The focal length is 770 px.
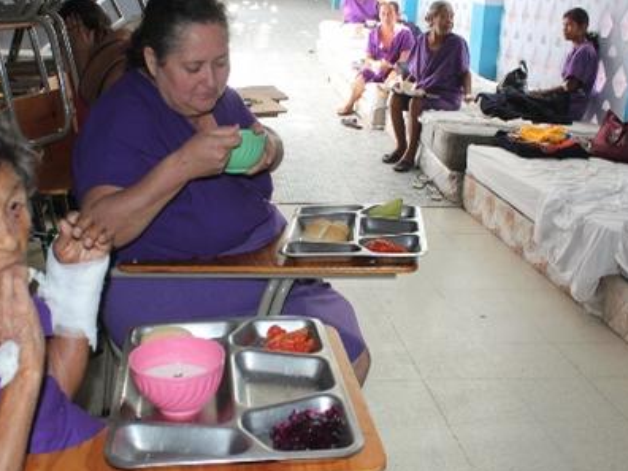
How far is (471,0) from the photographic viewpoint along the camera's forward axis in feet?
23.9

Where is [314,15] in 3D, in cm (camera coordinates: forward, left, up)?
(1548, -1, 444)

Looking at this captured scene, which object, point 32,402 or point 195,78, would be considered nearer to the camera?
point 32,402

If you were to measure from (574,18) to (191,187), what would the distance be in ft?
12.7

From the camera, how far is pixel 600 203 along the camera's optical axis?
3592 millimetres

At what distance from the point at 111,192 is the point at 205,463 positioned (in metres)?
0.88

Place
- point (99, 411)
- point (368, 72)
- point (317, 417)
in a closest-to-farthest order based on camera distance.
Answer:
point (317, 417)
point (99, 411)
point (368, 72)

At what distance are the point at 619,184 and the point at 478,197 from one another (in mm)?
981

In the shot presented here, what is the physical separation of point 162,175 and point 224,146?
0.50ft

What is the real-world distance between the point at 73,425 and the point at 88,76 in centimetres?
218

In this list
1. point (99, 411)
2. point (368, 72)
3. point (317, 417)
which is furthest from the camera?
point (368, 72)

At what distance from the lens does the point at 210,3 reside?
5.92 ft

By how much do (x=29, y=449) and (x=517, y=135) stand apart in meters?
4.17

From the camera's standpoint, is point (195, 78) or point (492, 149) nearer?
point (195, 78)

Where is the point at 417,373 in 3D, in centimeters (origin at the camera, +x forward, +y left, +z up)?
(287, -38, -51)

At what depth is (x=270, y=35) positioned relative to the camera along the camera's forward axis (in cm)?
1258

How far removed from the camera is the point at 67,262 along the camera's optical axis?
52.9 inches

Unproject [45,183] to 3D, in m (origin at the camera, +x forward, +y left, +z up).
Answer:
(3.16, 1.13, 0.22)

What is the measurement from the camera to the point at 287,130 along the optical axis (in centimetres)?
689

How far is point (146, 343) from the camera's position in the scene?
4.29 ft

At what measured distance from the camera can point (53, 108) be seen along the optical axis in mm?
2994

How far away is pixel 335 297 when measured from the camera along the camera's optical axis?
2055 millimetres

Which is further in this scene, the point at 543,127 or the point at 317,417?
the point at 543,127
